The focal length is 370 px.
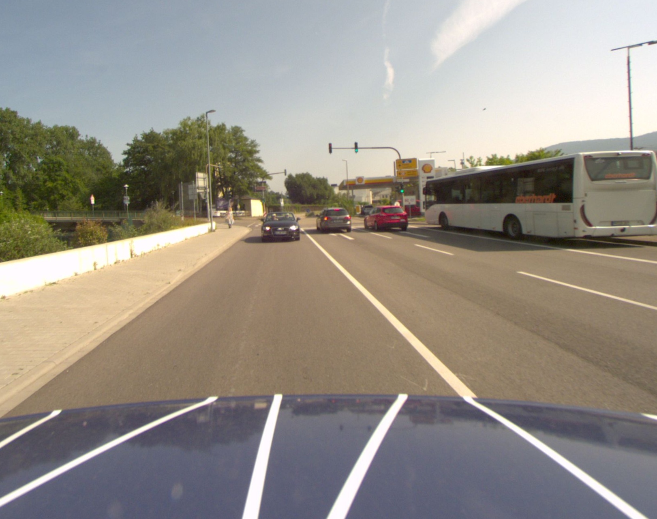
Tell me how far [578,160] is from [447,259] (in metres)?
5.16

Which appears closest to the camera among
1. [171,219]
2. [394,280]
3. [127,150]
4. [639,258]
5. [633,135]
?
[394,280]

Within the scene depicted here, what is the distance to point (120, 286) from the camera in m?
7.60

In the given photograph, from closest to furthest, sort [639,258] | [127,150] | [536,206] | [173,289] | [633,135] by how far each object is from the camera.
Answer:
1. [173,289]
2. [639,258]
3. [536,206]
4. [633,135]
5. [127,150]

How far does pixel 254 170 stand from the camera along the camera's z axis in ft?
204

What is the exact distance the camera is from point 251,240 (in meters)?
18.6

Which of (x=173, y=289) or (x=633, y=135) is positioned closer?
(x=173, y=289)

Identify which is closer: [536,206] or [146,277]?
[146,277]

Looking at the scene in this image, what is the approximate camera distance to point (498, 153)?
41720mm

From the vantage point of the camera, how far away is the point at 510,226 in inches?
617

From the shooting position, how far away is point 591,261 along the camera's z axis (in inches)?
430

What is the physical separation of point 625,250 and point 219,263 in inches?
497

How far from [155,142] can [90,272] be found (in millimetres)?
55502

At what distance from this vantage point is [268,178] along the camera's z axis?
60.4 meters

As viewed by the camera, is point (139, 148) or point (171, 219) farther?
point (139, 148)

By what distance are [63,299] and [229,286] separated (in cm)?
318

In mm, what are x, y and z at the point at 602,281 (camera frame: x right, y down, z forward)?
(5370, 361, 8349)

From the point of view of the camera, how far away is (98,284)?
778 cm

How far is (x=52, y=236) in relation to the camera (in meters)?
8.84

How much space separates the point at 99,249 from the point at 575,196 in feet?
48.8

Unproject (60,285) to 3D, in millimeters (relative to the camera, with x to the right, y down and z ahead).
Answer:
(-5996, 600, 7595)

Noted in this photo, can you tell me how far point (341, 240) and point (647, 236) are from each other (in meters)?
10.2

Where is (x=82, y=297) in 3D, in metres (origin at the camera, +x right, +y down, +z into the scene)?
(-4.83, 0.75, 6.75)
